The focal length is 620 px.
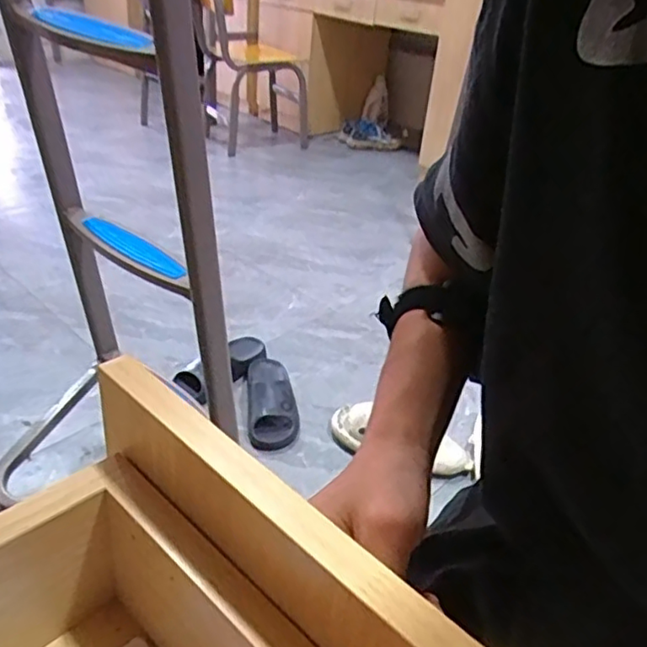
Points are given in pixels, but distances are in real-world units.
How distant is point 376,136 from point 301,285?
1206 mm

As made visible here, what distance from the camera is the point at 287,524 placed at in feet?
0.729

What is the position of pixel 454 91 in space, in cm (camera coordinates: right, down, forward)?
(46.1, -81.6, 217.5)

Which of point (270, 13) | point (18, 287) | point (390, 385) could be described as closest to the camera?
point (390, 385)

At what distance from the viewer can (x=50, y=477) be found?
1.151 meters

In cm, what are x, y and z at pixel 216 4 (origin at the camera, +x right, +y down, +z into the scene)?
(-37.9, -113.5, 220.0)

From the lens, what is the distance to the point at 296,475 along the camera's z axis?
118.2 centimetres

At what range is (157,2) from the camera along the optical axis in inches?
21.64

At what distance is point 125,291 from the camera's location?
155.8 centimetres

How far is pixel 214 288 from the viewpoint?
2.361 feet

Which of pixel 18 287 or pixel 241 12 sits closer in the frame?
pixel 18 287

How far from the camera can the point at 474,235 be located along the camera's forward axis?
1.110 feet

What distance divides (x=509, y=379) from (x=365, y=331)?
51.39 inches

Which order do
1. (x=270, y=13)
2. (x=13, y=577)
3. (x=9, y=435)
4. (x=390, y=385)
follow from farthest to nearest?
(x=270, y=13), (x=9, y=435), (x=390, y=385), (x=13, y=577)

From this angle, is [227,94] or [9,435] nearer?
[9,435]

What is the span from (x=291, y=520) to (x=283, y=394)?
1.062 m

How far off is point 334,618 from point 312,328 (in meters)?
1.370

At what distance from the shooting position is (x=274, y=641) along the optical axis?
0.746 ft

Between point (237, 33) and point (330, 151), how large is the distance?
580mm

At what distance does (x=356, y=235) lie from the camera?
2.027m

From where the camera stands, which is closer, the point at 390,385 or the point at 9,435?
the point at 390,385

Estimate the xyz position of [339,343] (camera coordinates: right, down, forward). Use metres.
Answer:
(0.039, 0.050, 1.547)

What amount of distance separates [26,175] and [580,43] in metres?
2.323
